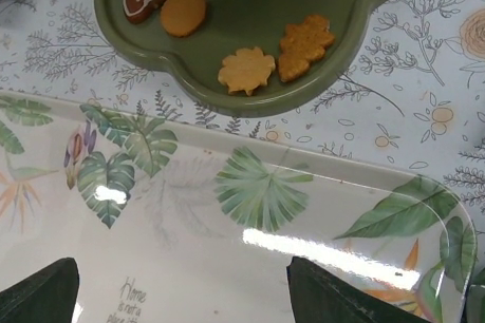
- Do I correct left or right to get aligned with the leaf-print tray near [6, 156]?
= left
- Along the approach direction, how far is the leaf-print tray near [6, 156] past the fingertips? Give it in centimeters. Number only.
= 21.7
